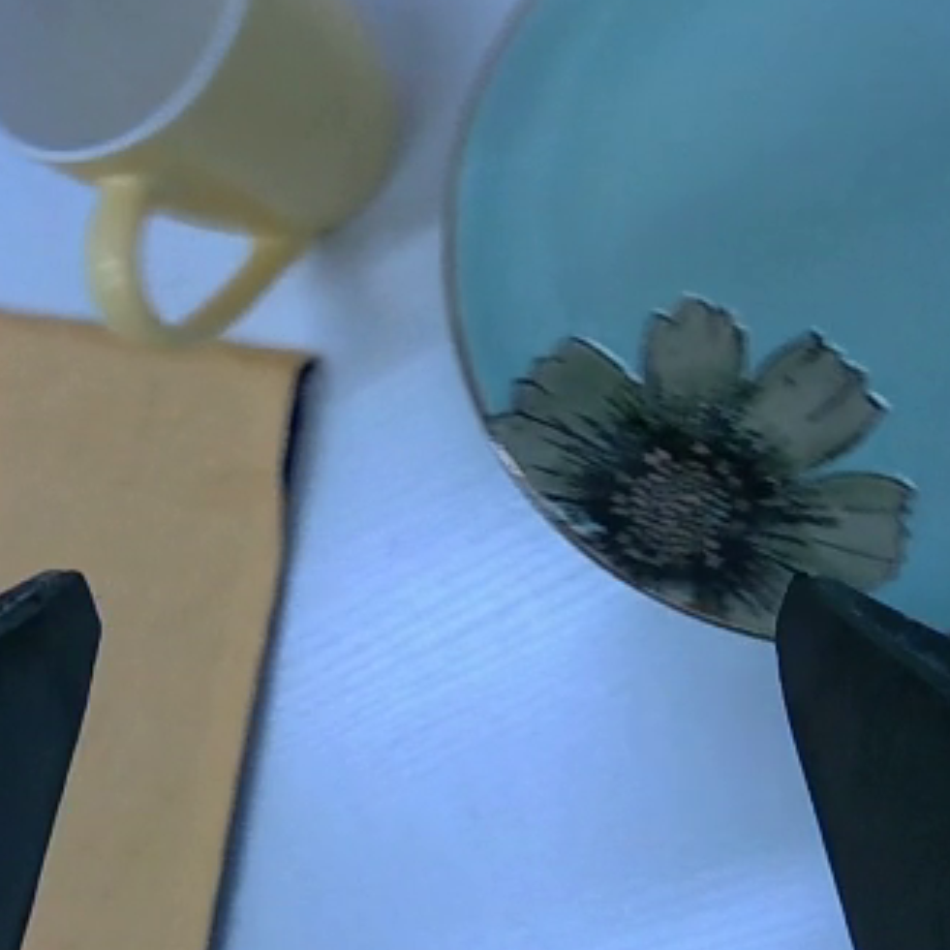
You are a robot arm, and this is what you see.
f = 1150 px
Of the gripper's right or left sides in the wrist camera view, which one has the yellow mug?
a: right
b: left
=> b
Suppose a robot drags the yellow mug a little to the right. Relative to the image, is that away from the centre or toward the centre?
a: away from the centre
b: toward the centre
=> b
